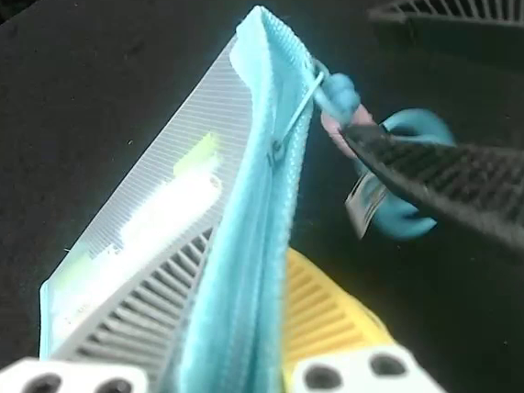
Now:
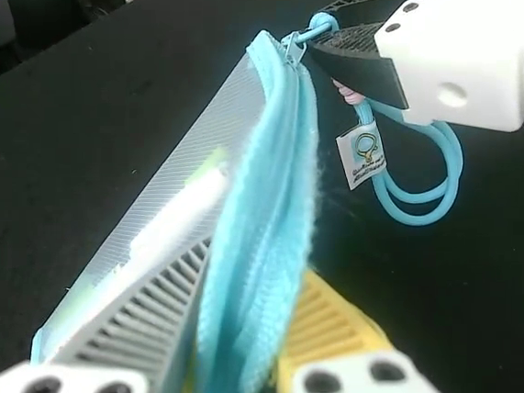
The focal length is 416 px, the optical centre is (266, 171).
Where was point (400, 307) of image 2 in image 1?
[396, 276]
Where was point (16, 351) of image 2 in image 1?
[3, 325]
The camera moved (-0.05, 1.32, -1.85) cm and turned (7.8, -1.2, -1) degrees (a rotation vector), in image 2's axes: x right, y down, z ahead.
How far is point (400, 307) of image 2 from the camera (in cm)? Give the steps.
Match in image 1: (396, 276)
Lens distortion: small
Corrected for the turn = (396, 276) rotated by (-7.8, 1.2, 1) degrees = (409, 342)
Shift in y = 342 − 307 = 35 px
Pixels from centre = 342 − 171 = 171 px
Depth = (focal length × move down − pixels from centre × move ahead) / shift = (416 × 1.32 − 171 × (-1.85)) / 35 = (549.12 − (-316.35)) / 35 = 865.47 / 35 = 24.7 cm
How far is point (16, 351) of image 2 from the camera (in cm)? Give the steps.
Match in image 1: (3, 325)
Lens distortion: small
Corrected for the turn = (3, 325) rotated by (-7.8, 1.2, 1) degrees = (-4, 386)
Shift in y = 386 − 351 = 35 px
Pixels from centre = 386 − 171 = 215 px
Depth = (focal length × move down − pixels from centre × move ahead) / shift = (416 × 1.32 − 215 × (-1.85)) / 35 = (549.12 − (-397.75)) / 35 = 946.87 / 35 = 27.1 cm
